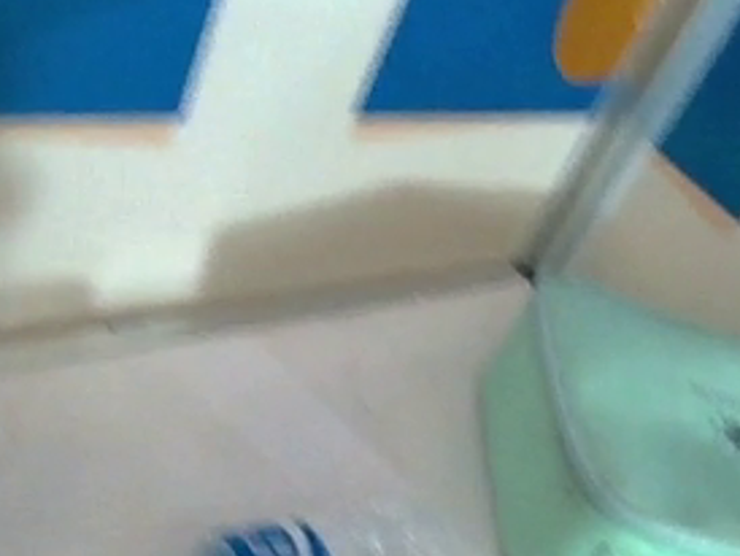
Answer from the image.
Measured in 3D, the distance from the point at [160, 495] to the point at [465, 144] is 0.355 metres.
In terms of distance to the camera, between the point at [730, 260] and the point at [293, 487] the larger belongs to the point at [730, 260].
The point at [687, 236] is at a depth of 0.841 metres.
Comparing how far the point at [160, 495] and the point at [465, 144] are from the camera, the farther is the point at [465, 144].
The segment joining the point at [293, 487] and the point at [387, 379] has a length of 0.133 metres.
